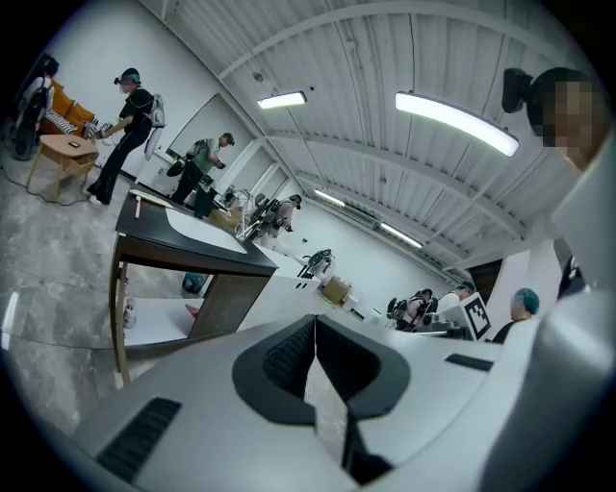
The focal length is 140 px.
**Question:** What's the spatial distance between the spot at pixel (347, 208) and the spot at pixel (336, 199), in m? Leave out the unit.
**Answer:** 0.52

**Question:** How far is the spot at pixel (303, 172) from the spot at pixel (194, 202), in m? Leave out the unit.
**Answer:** 3.47

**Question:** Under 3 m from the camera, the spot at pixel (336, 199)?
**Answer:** No.

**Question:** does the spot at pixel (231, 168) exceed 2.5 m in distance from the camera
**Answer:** Yes.

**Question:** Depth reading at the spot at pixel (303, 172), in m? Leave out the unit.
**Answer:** 4.72

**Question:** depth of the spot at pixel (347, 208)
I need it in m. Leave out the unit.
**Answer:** 4.60

